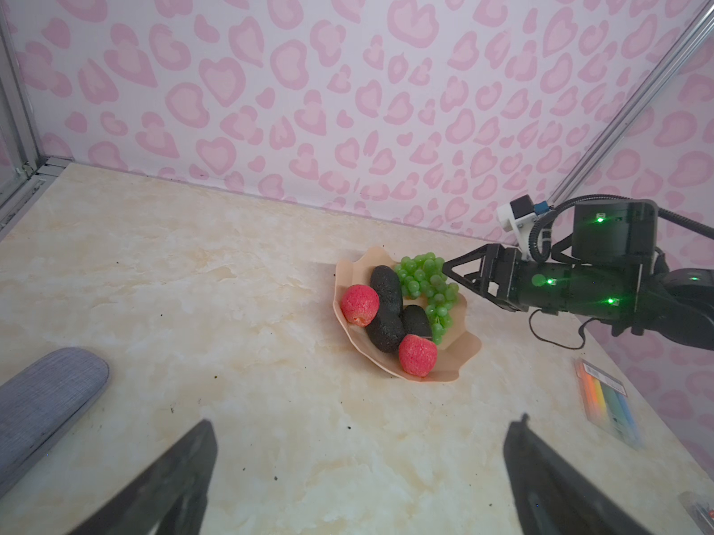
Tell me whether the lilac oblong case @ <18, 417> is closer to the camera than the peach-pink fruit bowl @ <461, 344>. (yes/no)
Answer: Yes
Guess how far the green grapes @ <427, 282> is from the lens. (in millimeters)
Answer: 526 mm
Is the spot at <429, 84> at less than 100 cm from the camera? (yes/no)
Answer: Yes
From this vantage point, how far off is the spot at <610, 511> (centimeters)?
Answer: 6.0 cm
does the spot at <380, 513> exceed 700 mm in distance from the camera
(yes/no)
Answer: No
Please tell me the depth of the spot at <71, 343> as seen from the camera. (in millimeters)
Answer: 334 mm
